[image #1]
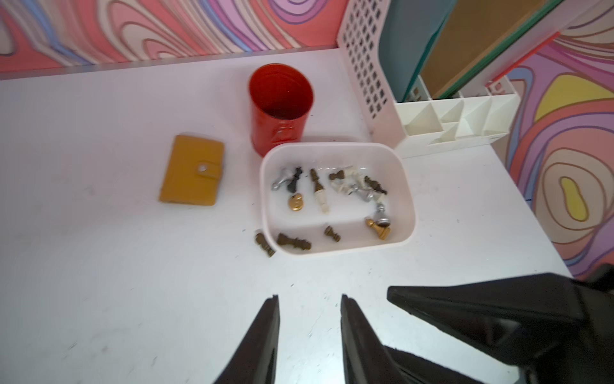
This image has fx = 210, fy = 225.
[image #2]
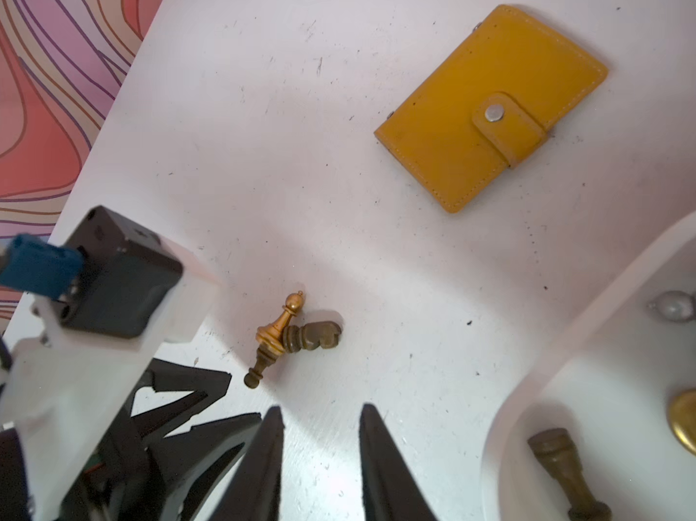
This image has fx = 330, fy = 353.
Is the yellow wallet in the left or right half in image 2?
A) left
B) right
B

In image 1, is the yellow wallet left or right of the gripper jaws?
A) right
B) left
B

